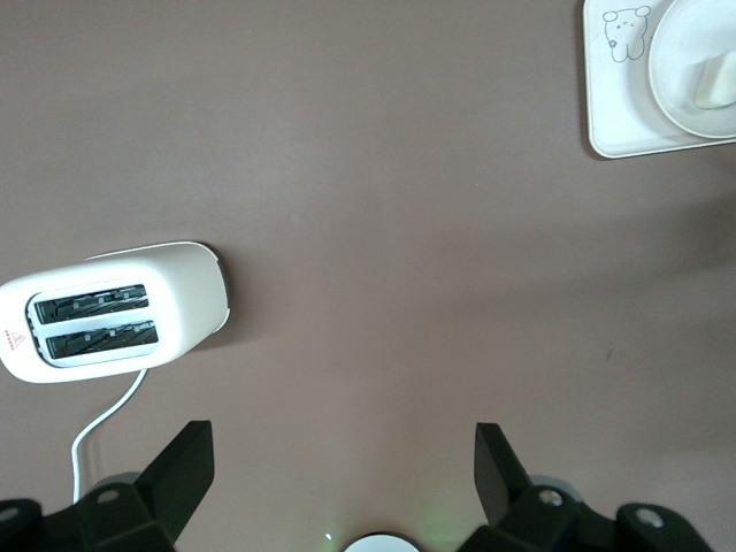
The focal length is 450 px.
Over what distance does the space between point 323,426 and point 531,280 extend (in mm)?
379

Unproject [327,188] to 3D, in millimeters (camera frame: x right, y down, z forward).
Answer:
(-61, -128, 616)

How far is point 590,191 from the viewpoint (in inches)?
24.03

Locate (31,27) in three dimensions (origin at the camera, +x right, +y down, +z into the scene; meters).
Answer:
(-0.447, -0.334, 0.584)

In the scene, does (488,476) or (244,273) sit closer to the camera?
(488,476)

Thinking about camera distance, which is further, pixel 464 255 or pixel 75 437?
pixel 75 437

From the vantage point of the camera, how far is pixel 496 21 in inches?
22.55

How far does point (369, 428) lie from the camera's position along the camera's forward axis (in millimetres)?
682

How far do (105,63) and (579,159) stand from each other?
0.65 meters

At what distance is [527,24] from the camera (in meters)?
0.57

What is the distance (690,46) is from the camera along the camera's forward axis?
1.880 feet

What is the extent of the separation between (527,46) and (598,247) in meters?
0.29

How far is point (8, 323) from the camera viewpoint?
0.49 m

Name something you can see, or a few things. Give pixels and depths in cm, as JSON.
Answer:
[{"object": "tray", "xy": [608, 115], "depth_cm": 58.9}]

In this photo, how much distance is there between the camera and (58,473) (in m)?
0.70

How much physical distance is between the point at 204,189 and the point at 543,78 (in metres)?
0.48

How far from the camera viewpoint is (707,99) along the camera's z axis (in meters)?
0.58

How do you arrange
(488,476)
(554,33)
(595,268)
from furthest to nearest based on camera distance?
(595,268) > (554,33) > (488,476)
